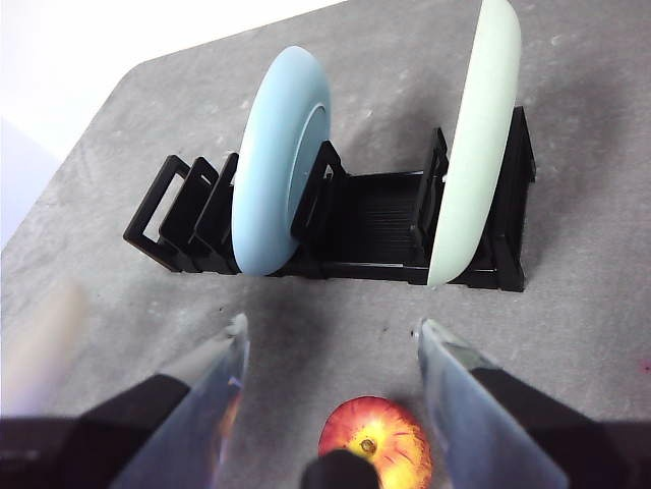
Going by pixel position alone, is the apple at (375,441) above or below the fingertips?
below
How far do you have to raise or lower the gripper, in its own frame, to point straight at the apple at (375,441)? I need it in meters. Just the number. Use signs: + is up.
-0.145
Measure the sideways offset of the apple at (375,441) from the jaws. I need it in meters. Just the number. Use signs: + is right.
0.027
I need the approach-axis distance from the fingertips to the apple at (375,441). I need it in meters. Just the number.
0.106
